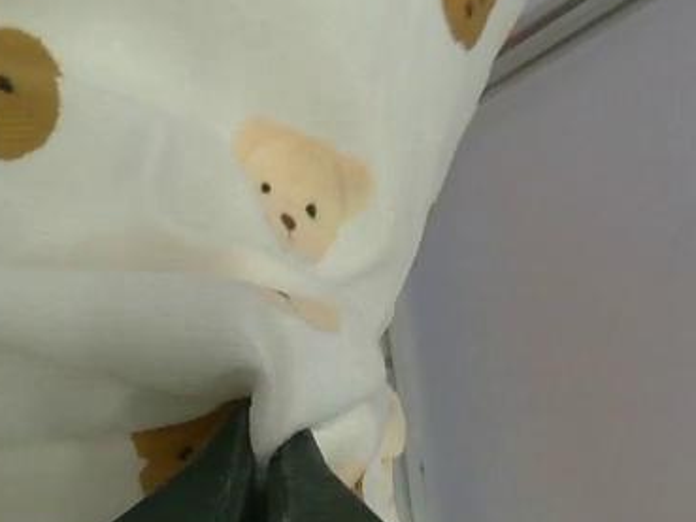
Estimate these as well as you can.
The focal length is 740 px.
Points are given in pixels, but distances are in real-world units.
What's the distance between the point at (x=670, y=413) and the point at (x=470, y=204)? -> 22.9 cm
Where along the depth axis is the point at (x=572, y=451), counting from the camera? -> 52.1 cm
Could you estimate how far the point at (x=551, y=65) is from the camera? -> 58.0 cm
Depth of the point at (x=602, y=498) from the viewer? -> 50.0 cm
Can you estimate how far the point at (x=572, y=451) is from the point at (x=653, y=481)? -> 5.9 cm
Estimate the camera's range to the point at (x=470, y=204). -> 61.9 cm
